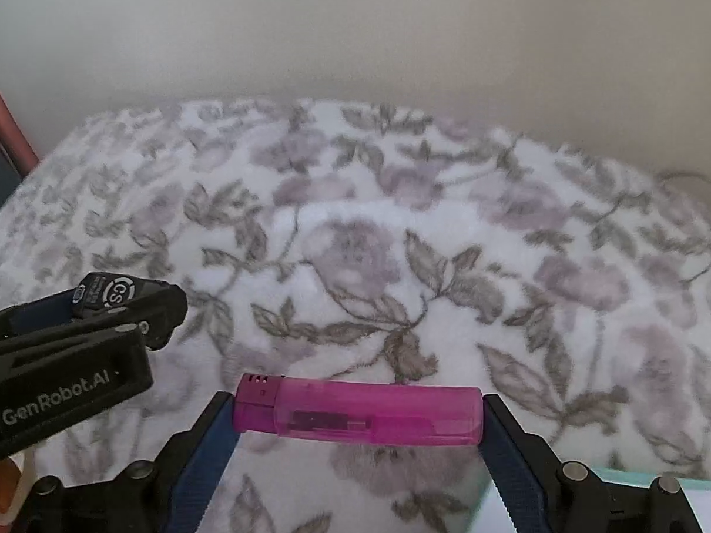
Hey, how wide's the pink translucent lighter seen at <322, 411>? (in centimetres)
1.9
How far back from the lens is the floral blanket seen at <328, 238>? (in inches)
9.5
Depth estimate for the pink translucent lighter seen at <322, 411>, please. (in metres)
0.107
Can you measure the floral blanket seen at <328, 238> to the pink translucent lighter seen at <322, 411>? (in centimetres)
15.4
